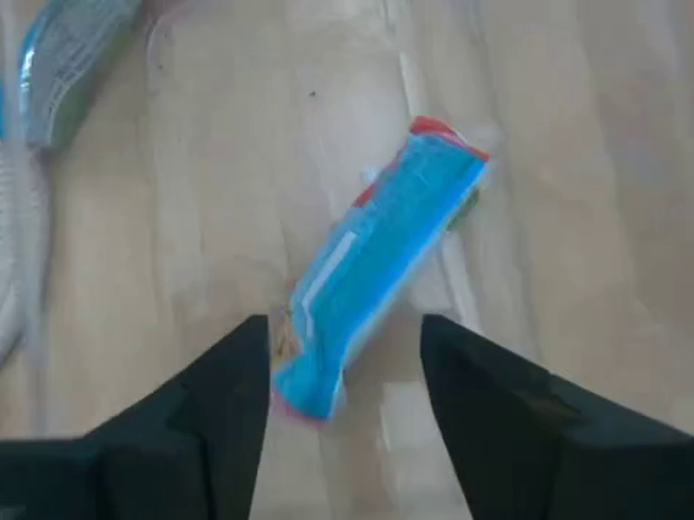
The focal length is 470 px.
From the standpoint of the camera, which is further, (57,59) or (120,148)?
(120,148)

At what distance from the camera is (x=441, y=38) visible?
0.21 metres

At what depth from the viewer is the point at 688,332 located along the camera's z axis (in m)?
0.20

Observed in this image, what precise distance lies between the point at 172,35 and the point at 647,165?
0.694ft

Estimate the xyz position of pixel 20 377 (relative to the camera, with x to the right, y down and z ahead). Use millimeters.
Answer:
(-138, 50, 185)

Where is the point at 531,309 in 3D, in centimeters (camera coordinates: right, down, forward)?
(7.5, 2.0, 20.0)

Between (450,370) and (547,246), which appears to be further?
(547,246)

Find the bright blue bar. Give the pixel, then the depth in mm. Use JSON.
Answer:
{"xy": [379, 263], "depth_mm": 170}

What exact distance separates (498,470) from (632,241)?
0.17 metres

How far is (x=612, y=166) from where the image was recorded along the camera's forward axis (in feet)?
0.68

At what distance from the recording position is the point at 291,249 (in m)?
0.20

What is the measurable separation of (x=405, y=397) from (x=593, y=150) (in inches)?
5.15

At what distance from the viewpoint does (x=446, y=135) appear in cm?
18.4

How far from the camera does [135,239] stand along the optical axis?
0.635 feet

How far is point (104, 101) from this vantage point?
0.20 meters

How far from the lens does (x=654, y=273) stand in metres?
0.20

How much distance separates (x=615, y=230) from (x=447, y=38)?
10.8 centimetres
